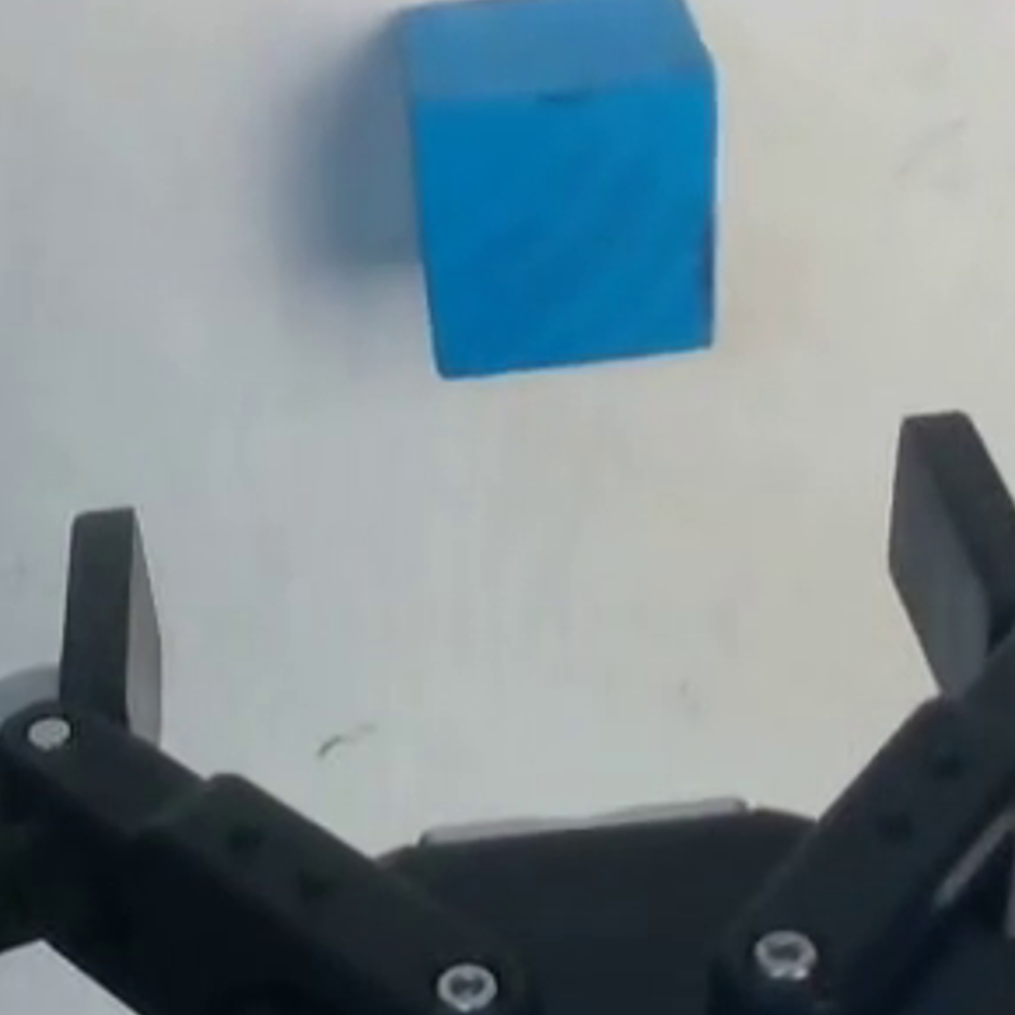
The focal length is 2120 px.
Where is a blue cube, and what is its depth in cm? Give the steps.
Location: (561, 106)
Endpoints: (418, 193), (714, 160)
Size in the image = √((714 − 418)² + (193 − 160)²) = 298 px
Actual size ≈ 4.9 cm
Distance = focal length × actual size ÷ size in the image = 2120 × 4.9 ÷ 298 = 34.9 cm
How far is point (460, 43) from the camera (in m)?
0.371
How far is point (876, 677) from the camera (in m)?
0.478
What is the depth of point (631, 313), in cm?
36.9
